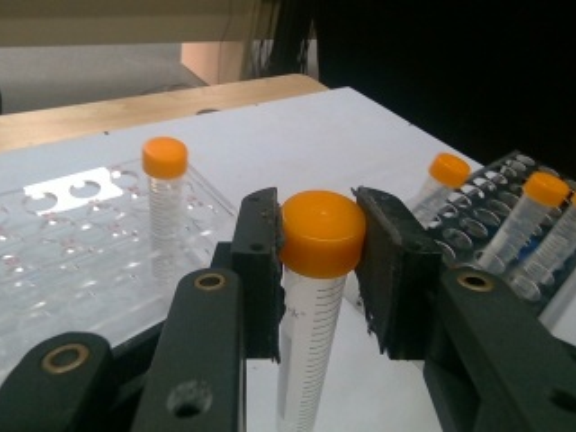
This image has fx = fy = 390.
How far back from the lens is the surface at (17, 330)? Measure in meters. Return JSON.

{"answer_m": 0.176}

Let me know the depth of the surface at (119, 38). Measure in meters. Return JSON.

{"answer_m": 1.422}

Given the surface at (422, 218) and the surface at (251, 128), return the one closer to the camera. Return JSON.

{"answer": "surface at (422, 218)"}

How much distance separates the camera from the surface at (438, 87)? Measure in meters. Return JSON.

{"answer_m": 1.143}

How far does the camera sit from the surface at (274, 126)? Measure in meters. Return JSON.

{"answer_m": 0.476}

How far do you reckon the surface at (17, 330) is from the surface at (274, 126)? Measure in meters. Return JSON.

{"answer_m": 0.358}

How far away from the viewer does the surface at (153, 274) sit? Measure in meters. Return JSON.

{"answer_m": 0.217}

